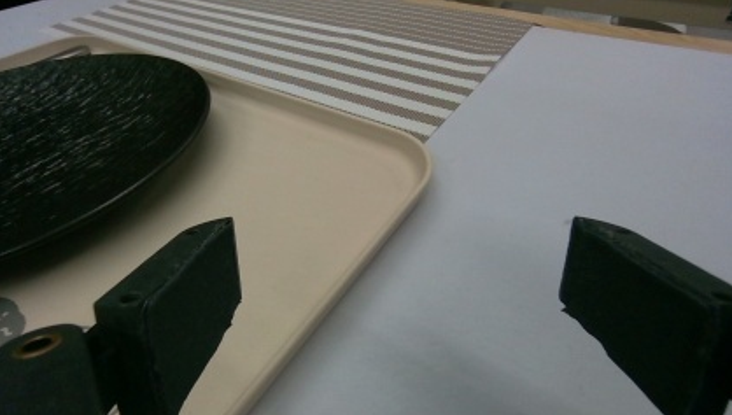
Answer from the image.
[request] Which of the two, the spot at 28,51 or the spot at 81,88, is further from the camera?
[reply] The spot at 28,51 lies farther out.
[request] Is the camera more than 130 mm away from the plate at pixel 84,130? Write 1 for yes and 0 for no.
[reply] 1
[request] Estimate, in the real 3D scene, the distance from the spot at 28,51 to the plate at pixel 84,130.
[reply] About 167 mm apart.
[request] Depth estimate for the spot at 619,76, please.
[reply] I'd estimate 274 mm.
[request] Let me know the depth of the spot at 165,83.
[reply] 259 mm or so.
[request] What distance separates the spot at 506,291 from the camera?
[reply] I'd say 153 mm.
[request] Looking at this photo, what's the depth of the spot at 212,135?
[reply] Roughly 241 mm from the viewpoint.
